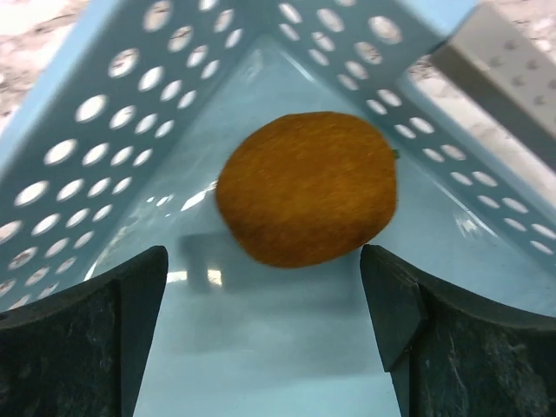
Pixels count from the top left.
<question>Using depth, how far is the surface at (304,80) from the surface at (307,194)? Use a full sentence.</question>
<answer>A string stretched from the surface at (304,80) to the surface at (307,194) would measure 6.3 centimetres.</answer>
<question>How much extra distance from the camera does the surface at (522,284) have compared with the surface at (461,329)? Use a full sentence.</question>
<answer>With the surface at (461,329) set to zero depth, the surface at (522,284) sits at 8.9 centimetres.</answer>
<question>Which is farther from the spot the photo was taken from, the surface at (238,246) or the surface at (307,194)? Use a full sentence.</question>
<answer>Between the surface at (307,194) and the surface at (238,246), the one that lies farther from the camera is the surface at (238,246).</answer>
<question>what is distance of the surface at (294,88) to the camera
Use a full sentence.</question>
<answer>The depth of the surface at (294,88) is 14.9 centimetres.</answer>
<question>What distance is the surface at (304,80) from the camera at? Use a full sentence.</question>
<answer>Along the camera's viewing axis, the surface at (304,80) is 15.0 centimetres out.</answer>
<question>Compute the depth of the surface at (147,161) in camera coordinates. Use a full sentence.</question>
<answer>The distance from the camera to the surface at (147,161) is 14.2 centimetres.</answer>
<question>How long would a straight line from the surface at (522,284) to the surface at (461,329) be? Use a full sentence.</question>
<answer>Between the surface at (522,284) and the surface at (461,329), the distance is 11.8 centimetres.</answer>
